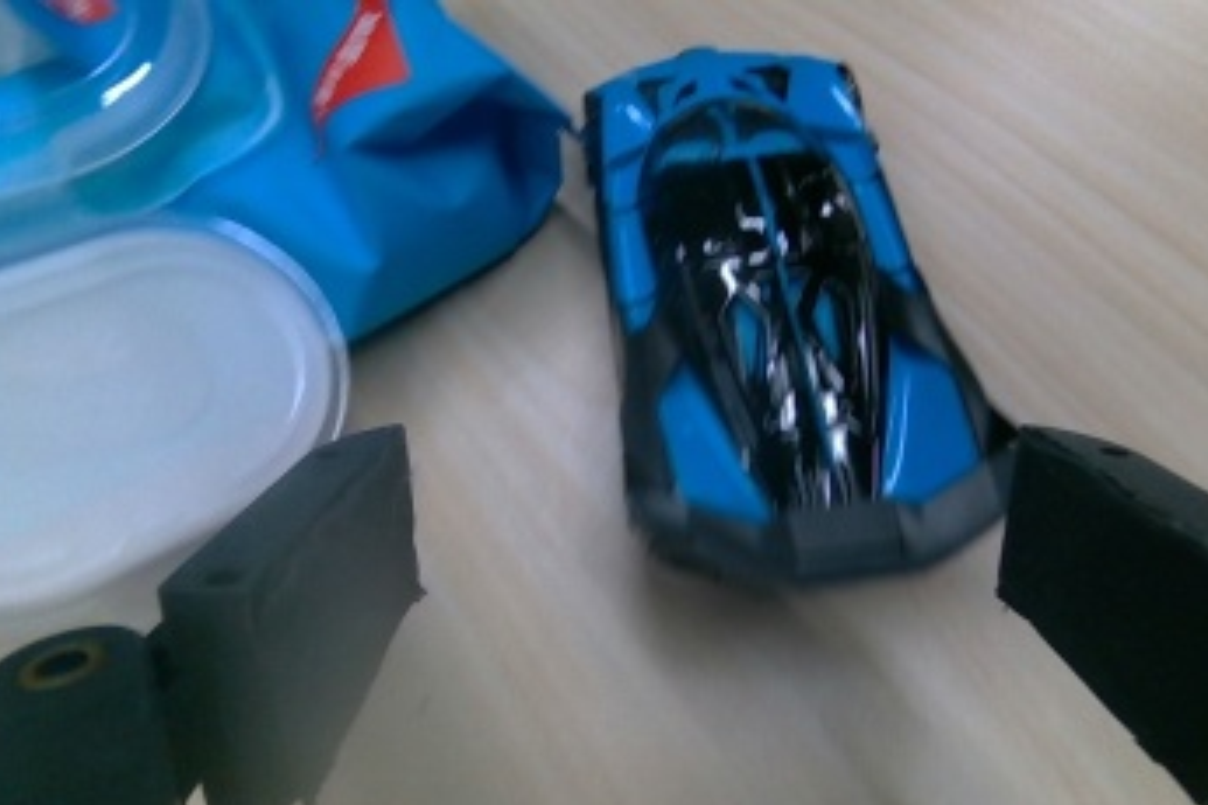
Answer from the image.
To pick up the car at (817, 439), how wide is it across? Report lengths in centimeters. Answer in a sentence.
The width across the car at (817, 439) works out to 6.1 centimeters.
